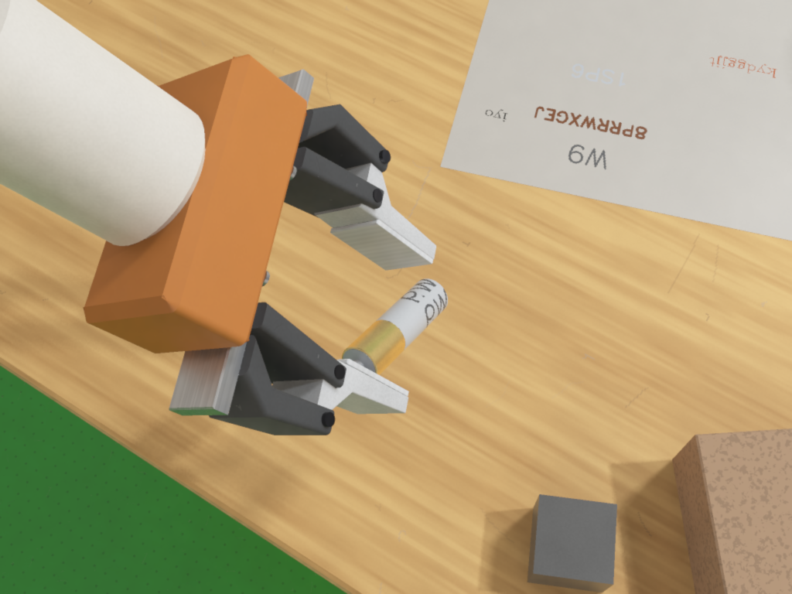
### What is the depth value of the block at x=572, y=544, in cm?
37.0

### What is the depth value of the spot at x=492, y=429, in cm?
41.8

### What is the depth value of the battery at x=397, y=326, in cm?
32.3

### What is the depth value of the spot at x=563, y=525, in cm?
37.3

